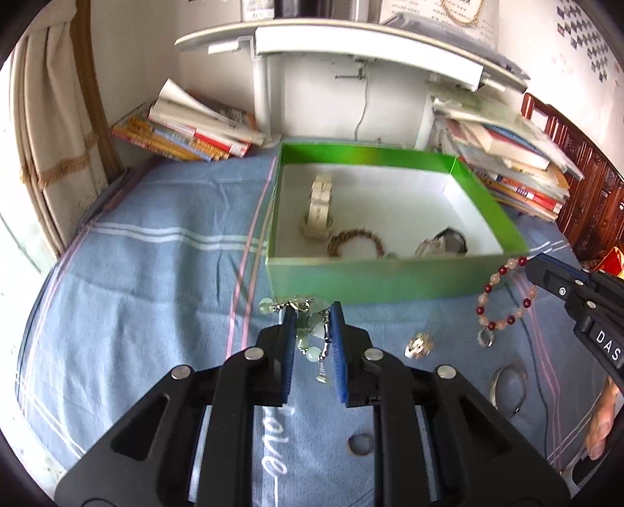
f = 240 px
farther from lens, the spot at pixel (313, 75) or the spot at pixel (488, 145):
spot at pixel (313, 75)
the spot at pixel (484, 199) z distance from camera (centimeters):
26.1
d(the spot at pixel (484, 199), the spot at pixel (497, 148)) (centimeters):
9.5
farther of the spot at pixel (497, 148) and the spot at pixel (124, 302):
spot at pixel (497, 148)
camera range to the spot at pixel (305, 312) (centimeters):
12.2
